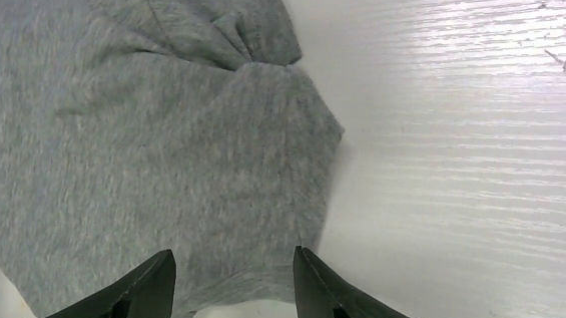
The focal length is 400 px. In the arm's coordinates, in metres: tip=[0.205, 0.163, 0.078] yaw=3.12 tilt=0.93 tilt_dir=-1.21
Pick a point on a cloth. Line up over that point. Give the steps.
Cloth: pixel (123, 111)
Going straight down, the gripper lands at: (273, 245)
Offset right in the picture ≈ -0.058 m
Offset up in the picture ≈ 0.062 m
Picture right, in the arm's axes = (cos(yaw), sin(yaw)) = (cos(3.12), sin(3.12)) = (-1.000, 0.022)
Picture up, in the arm's axes = (-sin(yaw), cos(yaw)) = (-0.022, -1.000)
Move = offset right × picture right + offset up × picture up = -0.058 × (-1.000, 0.022) + 0.062 × (-0.022, -1.000) = (0.057, -0.063) m
New position = tip + move = (0.205, 0.163) + (0.057, -0.063) = (0.262, 0.100) m
Length of the move = √(0.057² + (-0.063)²) = 0.085 m
Lined up before moving (within 0.02 m)? 0.085 ≥ 0.02, so no
